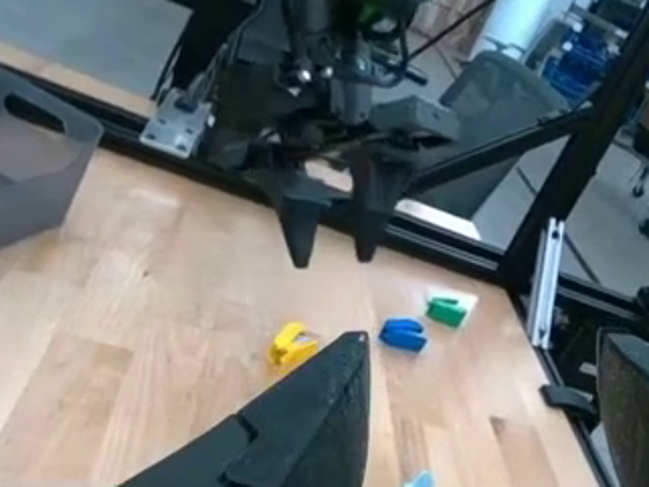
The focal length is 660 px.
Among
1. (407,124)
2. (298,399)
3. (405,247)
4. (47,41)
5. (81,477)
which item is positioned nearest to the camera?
(298,399)

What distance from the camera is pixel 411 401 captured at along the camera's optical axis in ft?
1.691

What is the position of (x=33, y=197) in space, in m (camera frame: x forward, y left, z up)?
(0.489, 0.201, 0.033)

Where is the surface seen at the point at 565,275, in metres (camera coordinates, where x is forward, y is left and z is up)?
(0.824, -0.315, -0.043)

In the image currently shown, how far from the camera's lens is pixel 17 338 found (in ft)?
1.399

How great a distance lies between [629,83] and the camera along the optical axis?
2.140 ft

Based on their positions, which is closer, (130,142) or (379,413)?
(379,413)

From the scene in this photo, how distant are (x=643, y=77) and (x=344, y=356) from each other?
0.672m

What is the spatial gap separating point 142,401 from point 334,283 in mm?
248

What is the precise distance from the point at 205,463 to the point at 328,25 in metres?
0.406

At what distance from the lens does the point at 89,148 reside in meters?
0.517

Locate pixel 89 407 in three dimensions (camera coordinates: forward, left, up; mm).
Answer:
(399, 133, -94)

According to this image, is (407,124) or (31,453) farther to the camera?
(407,124)

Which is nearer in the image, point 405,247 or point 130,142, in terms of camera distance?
point 130,142

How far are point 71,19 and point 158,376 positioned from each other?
367.3 cm

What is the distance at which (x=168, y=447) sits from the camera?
1.290ft

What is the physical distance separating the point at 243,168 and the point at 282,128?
52 mm

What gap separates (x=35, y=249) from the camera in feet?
1.664

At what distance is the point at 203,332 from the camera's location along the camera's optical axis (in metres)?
0.496

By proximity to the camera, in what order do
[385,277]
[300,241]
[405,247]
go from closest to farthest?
[300,241] < [385,277] < [405,247]

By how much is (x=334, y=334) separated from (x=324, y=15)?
0.257 meters

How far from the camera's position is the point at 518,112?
1.463 m

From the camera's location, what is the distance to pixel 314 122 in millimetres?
439
